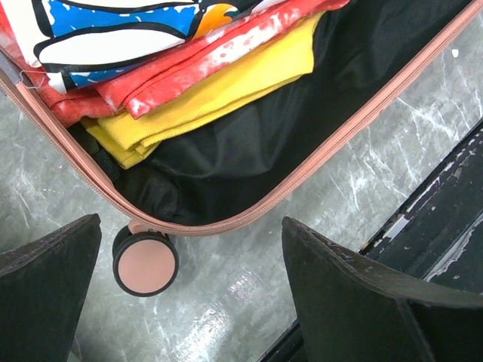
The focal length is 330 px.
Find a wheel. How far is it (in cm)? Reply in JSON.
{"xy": [144, 253], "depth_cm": 26.6}
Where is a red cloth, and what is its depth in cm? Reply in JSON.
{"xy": [155, 83], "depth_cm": 23.1}
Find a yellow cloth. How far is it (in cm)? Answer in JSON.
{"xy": [273, 65], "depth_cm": 28.1}
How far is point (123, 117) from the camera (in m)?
0.258
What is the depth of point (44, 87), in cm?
22.8
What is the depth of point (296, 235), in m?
0.124
